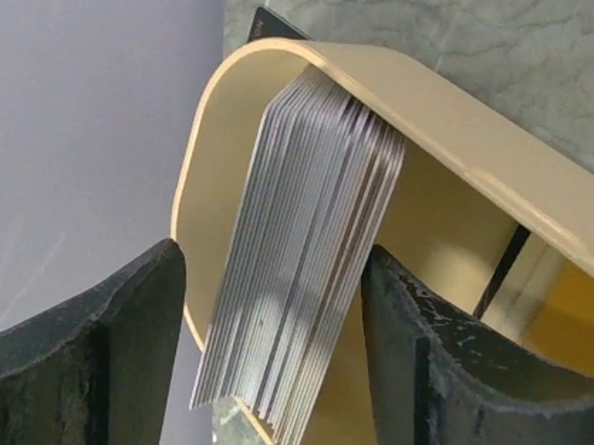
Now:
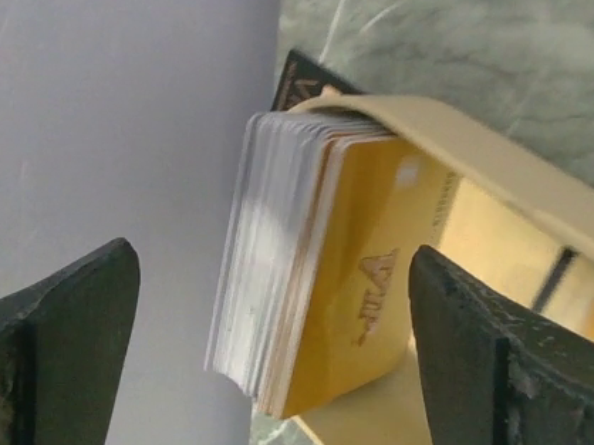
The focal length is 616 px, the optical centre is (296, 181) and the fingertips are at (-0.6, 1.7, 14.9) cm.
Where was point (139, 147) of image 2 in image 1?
[83, 111]
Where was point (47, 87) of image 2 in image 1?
out of view
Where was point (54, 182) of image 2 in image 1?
out of view
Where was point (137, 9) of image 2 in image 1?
out of view
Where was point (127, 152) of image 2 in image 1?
[69, 116]
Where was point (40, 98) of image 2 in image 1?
out of view
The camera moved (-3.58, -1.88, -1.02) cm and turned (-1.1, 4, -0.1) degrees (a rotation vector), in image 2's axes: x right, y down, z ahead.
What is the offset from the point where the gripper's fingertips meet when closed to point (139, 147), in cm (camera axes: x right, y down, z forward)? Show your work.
In image 1: (83, 111)
Lens distortion: small
Without the rotation = (83, 111) rotated by (1.1, -4, 0.1) degrees = (33, 96)
Parallax in x = 33 - 139 = -106 px
Pixels from centre = 33 - 296 = -263 px
Depth = (focal length · move right - pixels from centre · move ahead) / parallax = (616 · (-3.58) - (-263) · (-1.02)) / (-106) = (-2205.28 - 268.26) / (-106) = -2473.54 / (-106) = 23.3 cm
Right of the camera = (x - centre x) · depth / focal length = (139 - 296) · 23.3 / 616 = -5.9 cm
Down from the camera = (y - centre y) · depth / focal length = (147 - 181) · 23.3 / 616 = -1.3 cm
From the fingertips = (right, down, depth) - fingertips = (-5.9, -1.3, 23.3) - (-0.6, 1.7, 14.9) = (-5.3, -3.0, 8.4) cm
Would closing now pinch that exact spot? no
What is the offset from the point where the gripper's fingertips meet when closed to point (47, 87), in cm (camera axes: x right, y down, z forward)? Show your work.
In image 1: out of view, so can't triangulate
Depth ≈ 20.8 cm
Right of the camera = (x - centre x) · depth / focal length = (47 - 296) · 20.8 / 616 = -8.4 cm
Down from the camera = (y - centre y) · depth / focal length = (87 - 181) · 20.8 / 616 = -3.2 cm
From the fingertips = (right, down, depth) - fingertips = (-8.4, -3.2, 20.8) - (-0.6, 1.7, 14.9) = (-7.8, -4.9, 5.9) cm
Would closing now pinch that exact spot? no
